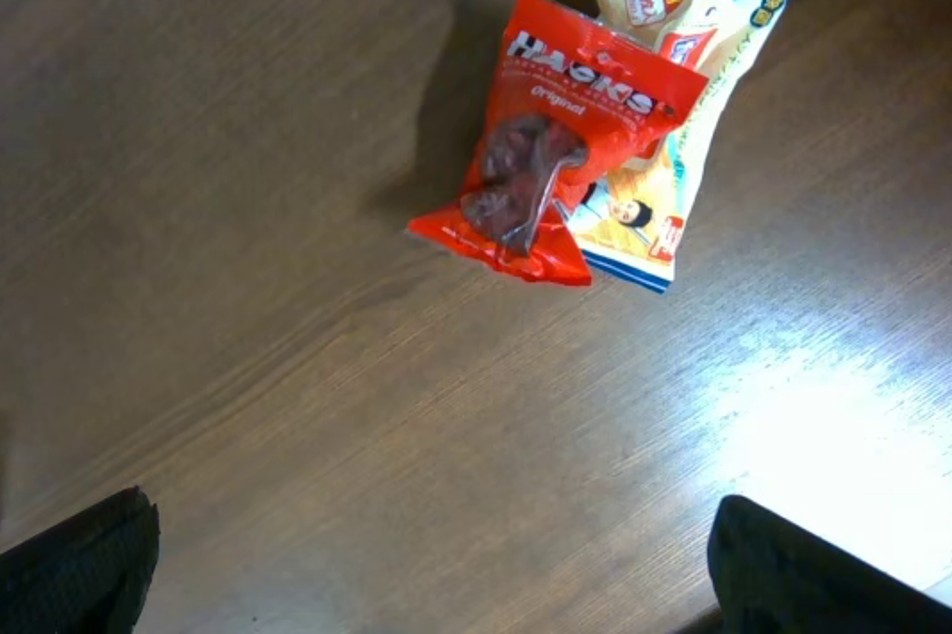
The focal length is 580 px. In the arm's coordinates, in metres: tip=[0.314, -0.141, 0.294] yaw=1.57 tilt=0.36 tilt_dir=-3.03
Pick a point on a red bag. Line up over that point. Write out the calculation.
Red bag: pixel (592, 95)
Where the gripper would land: (452, 329)
Gap right in the picture ≈ 0.074 m
Gap up in the picture ≈ 0.134 m
Picture right, in the arm's axes = (cos(yaw), sin(yaw)) = (cos(1.57), sin(1.57)) = (0.001, 1.000)
Picture up, in the arm's axes = (-sin(yaw), cos(yaw)) = (-1.000, 0.001)
Move = gap right * picture right + gap up * picture up = 0.074 * (0.001, 1.000) + 0.134 * (-1.000, 0.001) = (-0.134, 0.074) m
Target = tip + move = (0.314, -0.141) + (-0.134, 0.074) = (0.180, -0.067) m
Distance to move = sqrt((-0.134)^2 + 0.074^2) = 0.153 m
Lined up before the move (within 0.02 m)? 0.153 >= 0.02, so no
